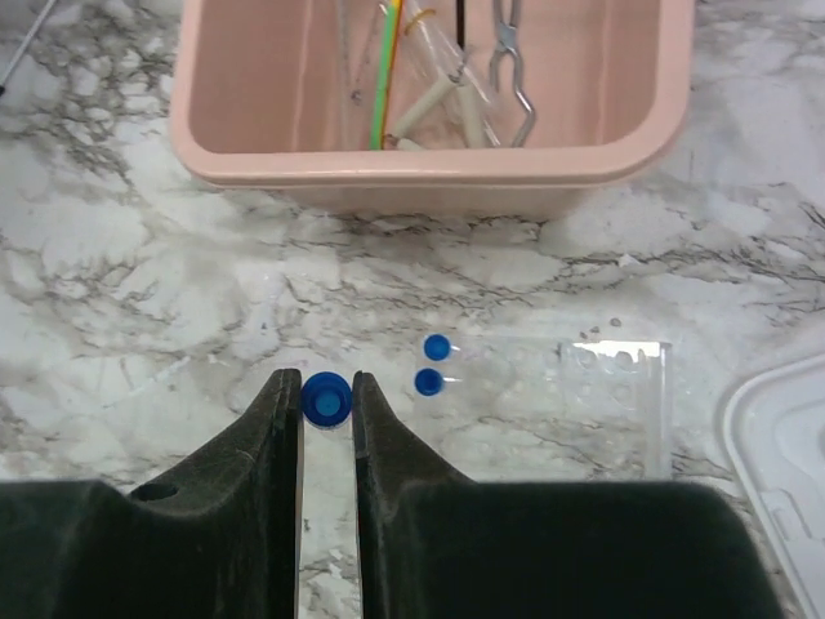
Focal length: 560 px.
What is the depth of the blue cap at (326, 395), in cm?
13.2
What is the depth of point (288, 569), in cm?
9.8
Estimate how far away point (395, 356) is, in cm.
36.1
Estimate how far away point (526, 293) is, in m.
0.341
